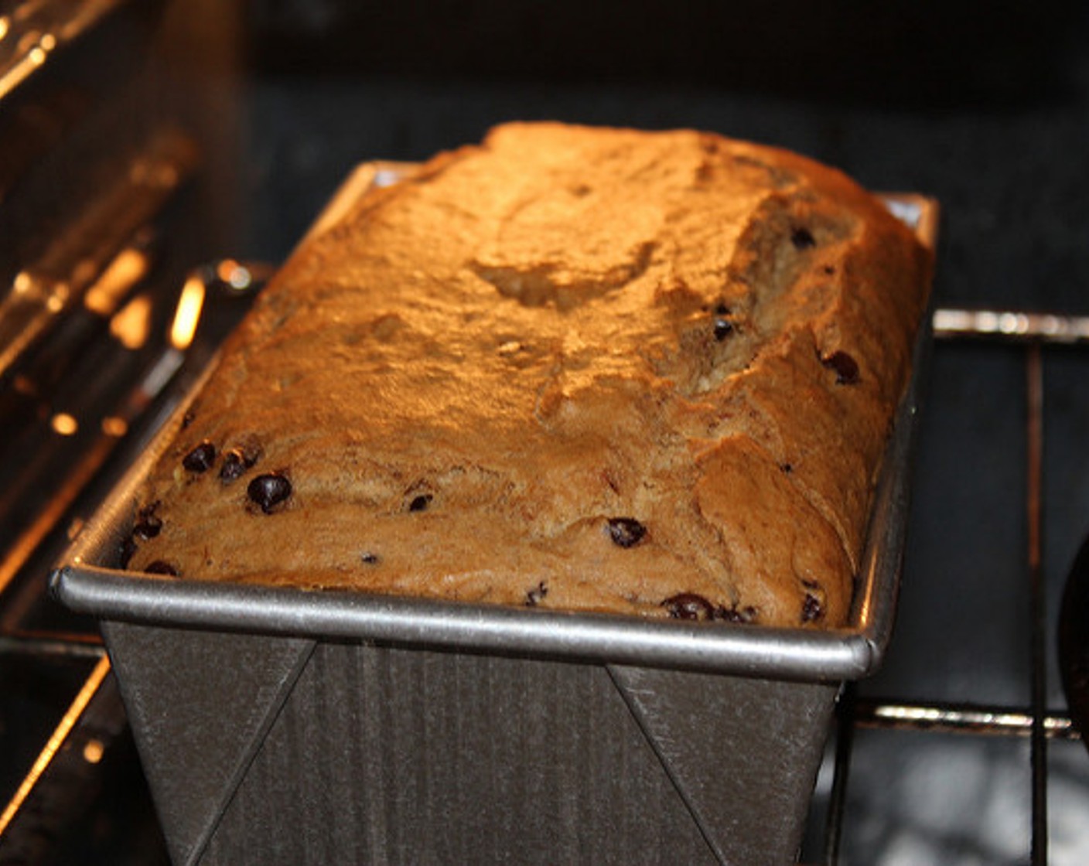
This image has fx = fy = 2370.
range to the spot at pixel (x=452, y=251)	444 mm
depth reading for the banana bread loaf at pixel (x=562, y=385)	403 mm
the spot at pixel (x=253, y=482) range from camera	390 mm
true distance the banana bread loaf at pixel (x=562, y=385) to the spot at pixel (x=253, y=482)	55 mm
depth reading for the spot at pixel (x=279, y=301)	443 mm
